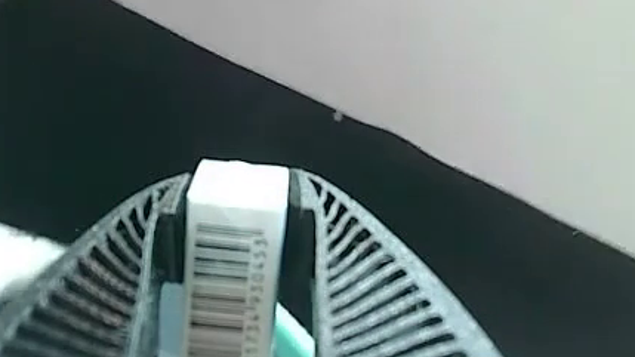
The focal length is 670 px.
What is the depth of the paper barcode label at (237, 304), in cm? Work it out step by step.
True span ~ 1.6 cm
Edges: (186, 301), (274, 307)
Span in pixels = sqrt((274 - 186)**2 + (307 - 301)**2) = 88 px
Depth = focal length * true span / span in pixels = 670 * 1.6 / 88 = 12.2 cm
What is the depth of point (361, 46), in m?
0.462
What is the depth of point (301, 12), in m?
0.485
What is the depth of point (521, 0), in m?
0.365
